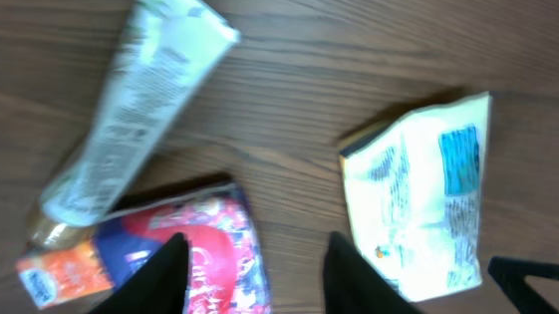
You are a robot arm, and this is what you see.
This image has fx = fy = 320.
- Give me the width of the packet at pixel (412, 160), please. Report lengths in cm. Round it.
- About 12 cm, judging by the image.
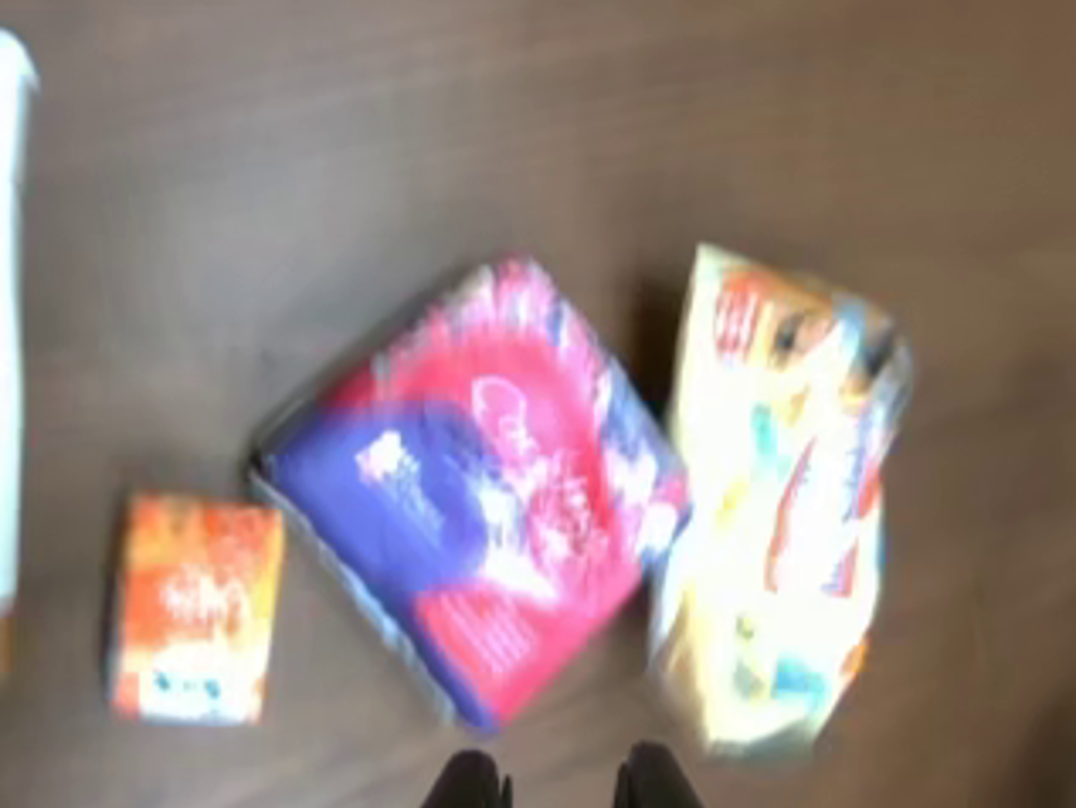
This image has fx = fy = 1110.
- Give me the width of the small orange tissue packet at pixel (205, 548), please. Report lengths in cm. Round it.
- About 5 cm, judging by the image.
